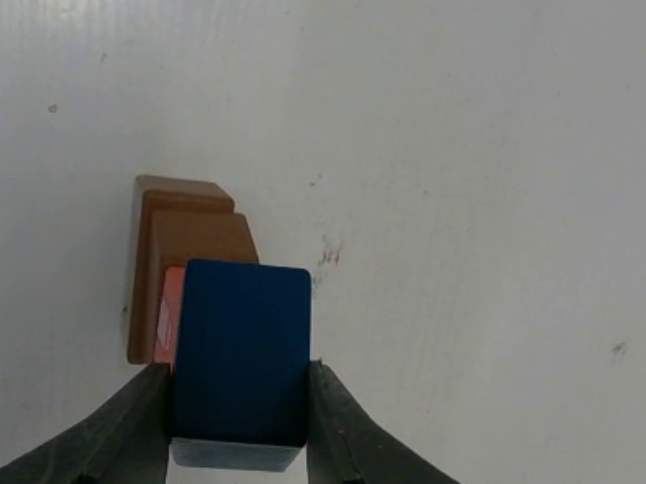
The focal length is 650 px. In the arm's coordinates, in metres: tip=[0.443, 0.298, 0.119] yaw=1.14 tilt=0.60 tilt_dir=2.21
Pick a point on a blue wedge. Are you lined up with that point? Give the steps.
Blue wedge: at (244, 350)
Where the gripper would land, going straight down: (237, 378)
Gap right in the image ≈ 0.000 m
Gap up in the image ≈ 0.010 m
Image right, in the arm's axes = (cos(yaw), sin(yaw)) = (cos(1.14), sin(1.14)) = (0.418, 0.909)
Image up, in the arm's axes = (-sin(yaw), cos(yaw)) = (-0.909, 0.418)
Move = gap right × image right + gap up × image up = 0.000 × (0.418, 0.909) + 0.010 × (-0.909, 0.418) = (-0.009, 0.004) m
New position = tip + move = (0.443, 0.298) + (-0.009, 0.004) = (0.434, 0.302) m
Distance to move = √((-0.009)² + 0.004²) = 0.010 m
Lined up (within 0.02 m)? 0.010 < 0.02, so yes
